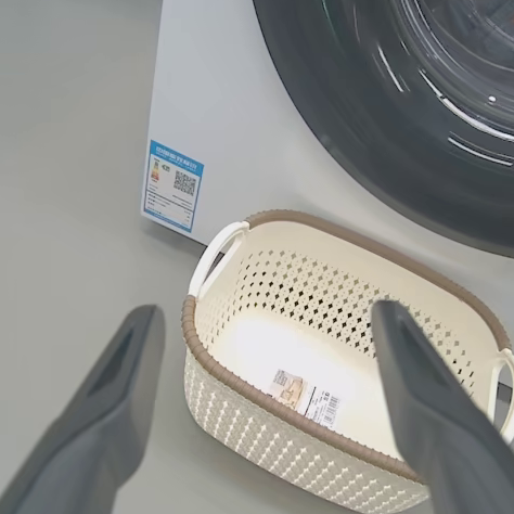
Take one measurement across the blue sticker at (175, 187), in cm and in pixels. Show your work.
Actual size: about 6.1 cm
Endpoints: (145, 182), (199, 192)
Apparent size = sqrt((199 - 145)^2 + (192 - 182)^2) = 55 px
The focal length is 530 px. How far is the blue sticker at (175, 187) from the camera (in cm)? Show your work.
Depth = focal length * actual size / apparent size = 530 * 6.1 / 55 = 58.8 cm
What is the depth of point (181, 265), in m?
0.601
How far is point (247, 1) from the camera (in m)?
0.412
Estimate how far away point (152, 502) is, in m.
0.422
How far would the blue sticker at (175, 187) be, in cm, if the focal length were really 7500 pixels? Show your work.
Depth = focal length * actual size / apparent size = 7500 * 6.1 / 55 = 831.8 cm
